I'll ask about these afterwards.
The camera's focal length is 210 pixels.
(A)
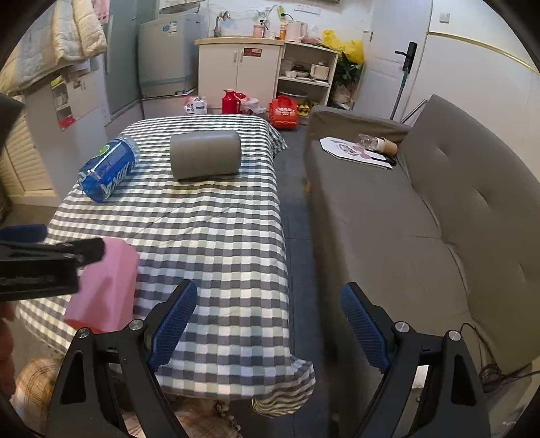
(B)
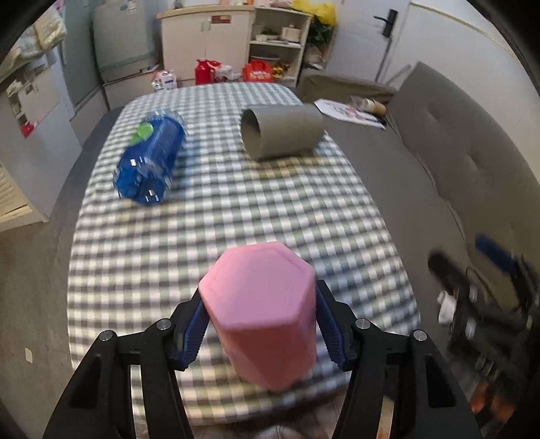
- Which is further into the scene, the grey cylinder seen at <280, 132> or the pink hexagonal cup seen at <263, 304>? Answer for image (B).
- I'd go with the grey cylinder.
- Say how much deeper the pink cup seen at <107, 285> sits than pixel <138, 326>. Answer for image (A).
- The pink cup seen at <107, 285> sits 67 millimeters further back.
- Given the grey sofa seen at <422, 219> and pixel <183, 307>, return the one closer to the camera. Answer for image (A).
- The nearer one is pixel <183, 307>.
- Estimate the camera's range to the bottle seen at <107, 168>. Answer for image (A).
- 231 millimeters.
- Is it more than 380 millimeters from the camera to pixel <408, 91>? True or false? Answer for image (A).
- True.
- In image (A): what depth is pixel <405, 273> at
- Somewhere near 470 millimeters.
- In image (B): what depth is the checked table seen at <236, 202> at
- Depth: 227 millimeters.
